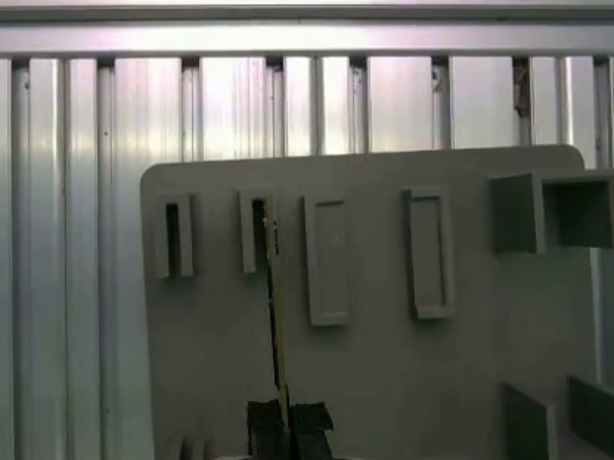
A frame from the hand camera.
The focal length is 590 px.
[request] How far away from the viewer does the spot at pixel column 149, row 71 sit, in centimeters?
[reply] Looking through the camera, the spot at pixel column 149, row 71 is about 26.7 centimeters away.
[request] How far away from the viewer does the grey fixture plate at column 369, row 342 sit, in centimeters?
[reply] Looking through the camera, the grey fixture plate at column 369, row 342 is about 27.4 centimeters away.
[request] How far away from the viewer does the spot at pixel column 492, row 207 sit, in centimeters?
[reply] Looking through the camera, the spot at pixel column 492, row 207 is about 27.9 centimeters away.
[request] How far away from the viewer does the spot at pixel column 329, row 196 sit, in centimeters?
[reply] Looking through the camera, the spot at pixel column 329, row 196 is about 26.0 centimeters away.
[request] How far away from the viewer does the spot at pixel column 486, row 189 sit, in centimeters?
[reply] Looking through the camera, the spot at pixel column 486, row 189 is about 27.9 centimeters away.
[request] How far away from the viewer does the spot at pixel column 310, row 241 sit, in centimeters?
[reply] Looking through the camera, the spot at pixel column 310, row 241 is about 26.1 centimeters away.
